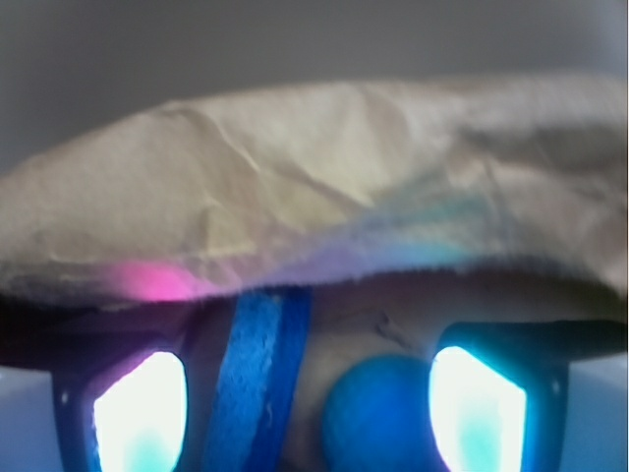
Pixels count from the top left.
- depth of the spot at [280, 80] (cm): 17.2
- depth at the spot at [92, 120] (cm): 17.3
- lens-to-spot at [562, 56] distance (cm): 16.6
